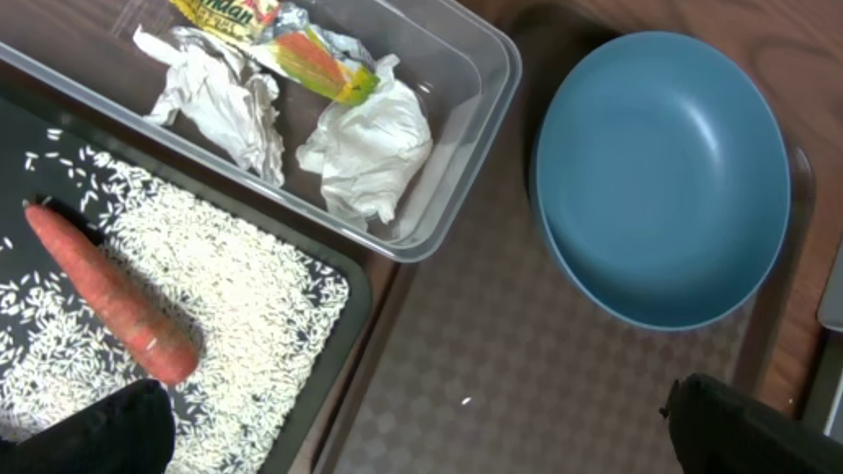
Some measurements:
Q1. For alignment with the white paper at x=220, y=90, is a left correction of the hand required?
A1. yes

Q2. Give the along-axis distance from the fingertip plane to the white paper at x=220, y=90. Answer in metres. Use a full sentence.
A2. The forward distance from the fingertips along the approach axis to the white paper at x=220, y=90 is 0.225m.

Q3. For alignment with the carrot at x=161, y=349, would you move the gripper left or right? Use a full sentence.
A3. To line up with the carrot at x=161, y=349, the gripper must shift left.

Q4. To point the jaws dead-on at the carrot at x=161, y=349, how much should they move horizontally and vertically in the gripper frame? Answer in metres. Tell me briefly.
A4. Move the gripper 0.142m left and 0.122m down.

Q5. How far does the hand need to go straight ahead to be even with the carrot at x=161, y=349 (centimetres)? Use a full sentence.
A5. The fingertips would draw even with the carrot at x=161, y=349 after a forward move of 16.0cm.

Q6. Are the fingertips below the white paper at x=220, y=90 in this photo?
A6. Yes.

